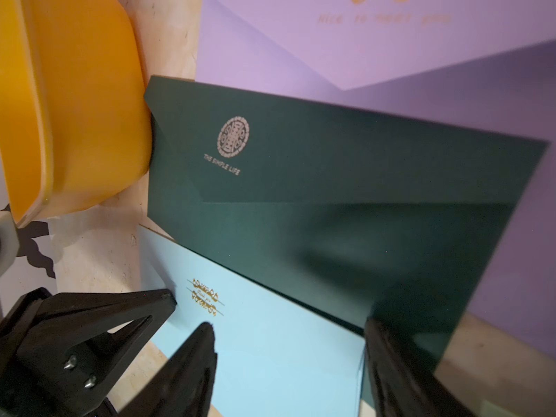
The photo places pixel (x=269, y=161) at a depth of 0.12 metres.
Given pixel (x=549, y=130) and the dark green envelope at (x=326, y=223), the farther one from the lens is the dark green envelope at (x=326, y=223).
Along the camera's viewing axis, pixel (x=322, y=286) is 0.11 metres out.
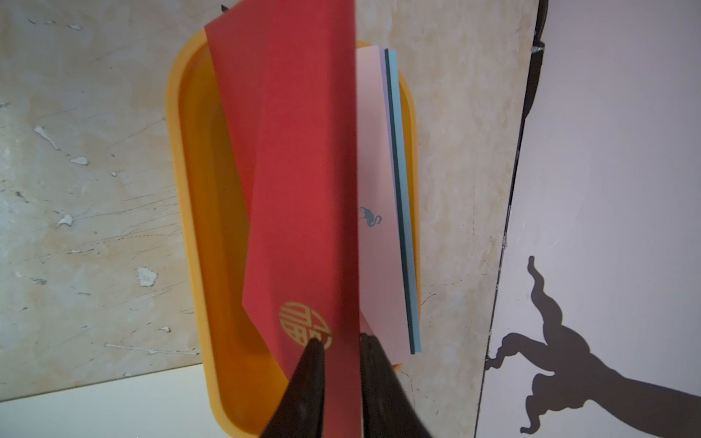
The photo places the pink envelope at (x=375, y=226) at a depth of 0.18 metres.
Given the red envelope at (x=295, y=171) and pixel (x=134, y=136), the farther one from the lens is pixel (x=134, y=136).
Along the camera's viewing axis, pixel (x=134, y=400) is 0.18 metres out.
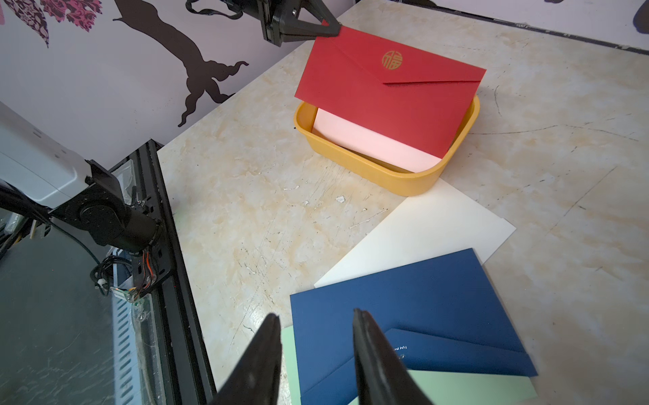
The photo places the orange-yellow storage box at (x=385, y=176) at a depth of 0.28 metres.
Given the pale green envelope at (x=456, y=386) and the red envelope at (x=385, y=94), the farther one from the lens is the red envelope.
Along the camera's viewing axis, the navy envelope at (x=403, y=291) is 0.26 metres out.
